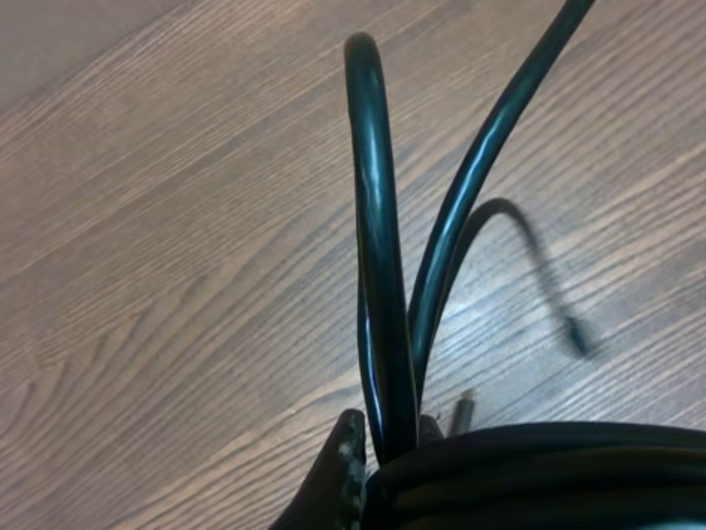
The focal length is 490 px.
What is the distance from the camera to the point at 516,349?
30.6 centimetres

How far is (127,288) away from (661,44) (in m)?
0.45

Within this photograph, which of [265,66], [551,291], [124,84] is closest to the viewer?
[551,291]

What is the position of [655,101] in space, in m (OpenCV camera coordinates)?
(0.222, -0.120, 0.334)

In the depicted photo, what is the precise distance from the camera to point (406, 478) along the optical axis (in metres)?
0.07

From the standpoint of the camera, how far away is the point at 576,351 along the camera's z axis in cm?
29.7

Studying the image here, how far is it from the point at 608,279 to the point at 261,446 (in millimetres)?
254

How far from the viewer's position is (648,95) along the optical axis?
0.34 metres

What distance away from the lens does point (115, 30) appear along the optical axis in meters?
0.46

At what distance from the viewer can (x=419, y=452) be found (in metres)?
0.07

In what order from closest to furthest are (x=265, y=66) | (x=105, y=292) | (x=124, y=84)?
(x=105, y=292), (x=265, y=66), (x=124, y=84)

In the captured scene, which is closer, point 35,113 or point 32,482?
point 32,482

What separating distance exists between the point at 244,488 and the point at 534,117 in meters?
0.33

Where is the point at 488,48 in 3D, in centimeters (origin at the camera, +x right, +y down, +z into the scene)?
(10.9, -17.4, 38.0)

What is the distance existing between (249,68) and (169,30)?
9.8 centimetres

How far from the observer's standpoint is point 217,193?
39.5cm

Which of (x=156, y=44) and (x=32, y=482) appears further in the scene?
(x=156, y=44)

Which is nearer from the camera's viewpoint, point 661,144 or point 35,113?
point 661,144

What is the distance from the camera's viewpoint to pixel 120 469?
0.34 meters

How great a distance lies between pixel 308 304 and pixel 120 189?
0.20 m

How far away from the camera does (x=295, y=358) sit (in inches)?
13.34

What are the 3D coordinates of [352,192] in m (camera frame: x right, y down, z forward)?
(0.000, -0.055, 0.368)

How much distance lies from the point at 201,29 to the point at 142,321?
269 mm
